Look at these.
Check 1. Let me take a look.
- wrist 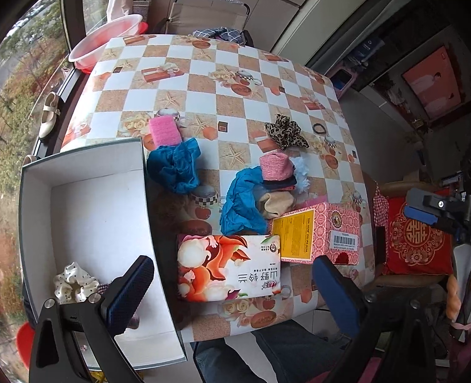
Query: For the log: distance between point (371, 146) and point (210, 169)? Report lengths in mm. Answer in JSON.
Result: {"value_mm": 1972}
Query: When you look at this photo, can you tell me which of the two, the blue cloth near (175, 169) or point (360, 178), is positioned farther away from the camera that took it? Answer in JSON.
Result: {"value": "point (360, 178)"}
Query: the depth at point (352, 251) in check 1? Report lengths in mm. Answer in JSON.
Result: {"value_mm": 208}
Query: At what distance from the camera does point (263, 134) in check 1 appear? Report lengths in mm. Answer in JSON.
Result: {"value_mm": 396}
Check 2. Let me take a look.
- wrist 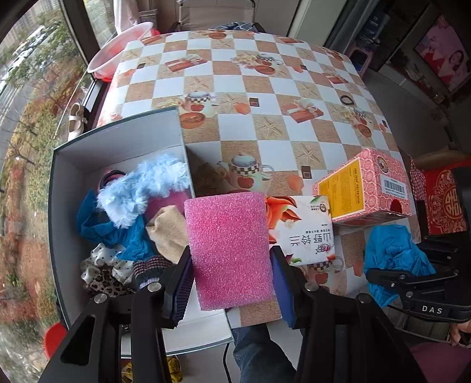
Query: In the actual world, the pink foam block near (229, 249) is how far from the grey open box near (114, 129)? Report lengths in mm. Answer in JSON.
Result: {"value_mm": 227}
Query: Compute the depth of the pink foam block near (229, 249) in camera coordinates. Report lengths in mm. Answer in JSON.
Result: {"value_mm": 100}
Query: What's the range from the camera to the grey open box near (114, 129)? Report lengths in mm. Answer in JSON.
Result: {"value_mm": 208}
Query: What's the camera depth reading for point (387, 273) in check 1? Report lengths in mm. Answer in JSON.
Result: {"value_mm": 582}
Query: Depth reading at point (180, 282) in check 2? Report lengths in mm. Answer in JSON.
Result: {"value_mm": 78}
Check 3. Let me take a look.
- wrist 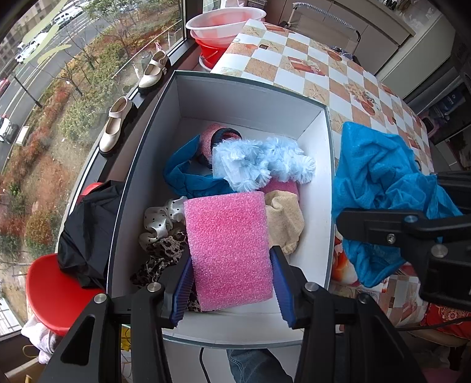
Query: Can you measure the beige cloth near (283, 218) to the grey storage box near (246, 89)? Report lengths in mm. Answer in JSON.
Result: {"value_mm": 163}
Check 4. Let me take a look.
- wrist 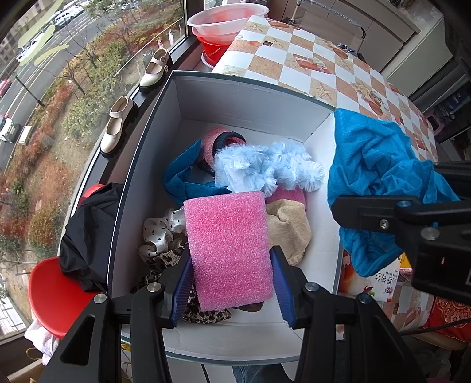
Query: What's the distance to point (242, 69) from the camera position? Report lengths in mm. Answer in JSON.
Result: {"value_mm": 313}
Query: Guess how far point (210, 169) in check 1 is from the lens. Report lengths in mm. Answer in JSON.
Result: {"value_mm": 333}
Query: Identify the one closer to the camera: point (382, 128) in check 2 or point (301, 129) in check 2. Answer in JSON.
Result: {"value": "point (301, 129) in check 2"}
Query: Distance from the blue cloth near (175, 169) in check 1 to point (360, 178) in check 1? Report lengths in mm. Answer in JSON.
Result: {"value_mm": 519}
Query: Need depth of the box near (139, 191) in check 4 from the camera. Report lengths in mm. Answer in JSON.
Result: {"value_mm": 166}
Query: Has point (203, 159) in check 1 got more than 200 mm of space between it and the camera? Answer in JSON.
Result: {"value": true}
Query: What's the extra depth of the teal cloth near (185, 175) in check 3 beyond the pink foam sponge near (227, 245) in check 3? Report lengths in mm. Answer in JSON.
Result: {"value_mm": 113}
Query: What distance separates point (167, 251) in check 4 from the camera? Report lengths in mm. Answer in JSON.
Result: {"value_mm": 165}
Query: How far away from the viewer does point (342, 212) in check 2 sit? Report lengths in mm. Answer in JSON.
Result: {"value_mm": 217}
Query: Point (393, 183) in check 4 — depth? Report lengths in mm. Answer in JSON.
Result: {"value_mm": 68}
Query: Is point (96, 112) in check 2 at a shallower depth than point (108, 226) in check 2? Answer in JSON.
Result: {"value": false}
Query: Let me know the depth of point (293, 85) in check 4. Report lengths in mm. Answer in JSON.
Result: {"value_mm": 321}
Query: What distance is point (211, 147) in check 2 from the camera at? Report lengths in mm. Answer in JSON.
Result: {"value_mm": 312}
